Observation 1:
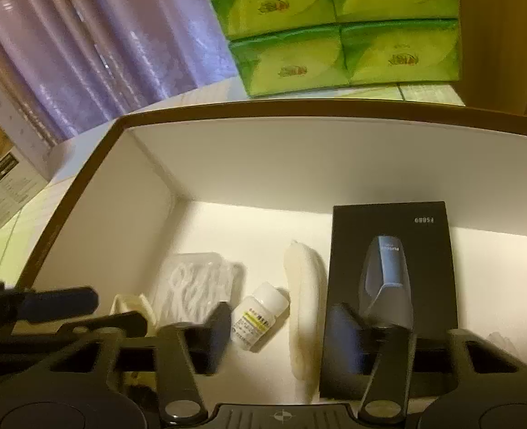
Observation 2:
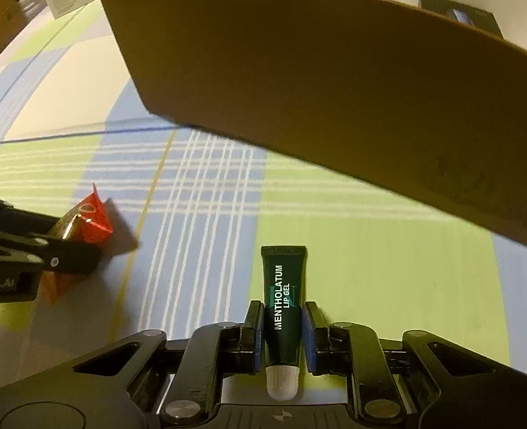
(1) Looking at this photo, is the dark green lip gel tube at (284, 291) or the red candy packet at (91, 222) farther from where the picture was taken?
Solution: The red candy packet.
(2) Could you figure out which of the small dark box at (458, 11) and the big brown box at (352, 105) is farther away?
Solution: The small dark box.
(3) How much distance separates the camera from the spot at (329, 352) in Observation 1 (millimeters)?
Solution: 181 mm.
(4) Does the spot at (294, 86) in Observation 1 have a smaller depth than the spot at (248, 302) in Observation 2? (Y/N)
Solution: N.
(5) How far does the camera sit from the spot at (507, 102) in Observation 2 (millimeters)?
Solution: 111 mm.
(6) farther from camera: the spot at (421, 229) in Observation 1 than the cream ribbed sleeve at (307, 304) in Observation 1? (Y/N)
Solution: N.
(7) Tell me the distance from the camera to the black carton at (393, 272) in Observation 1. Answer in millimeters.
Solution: 193 mm.
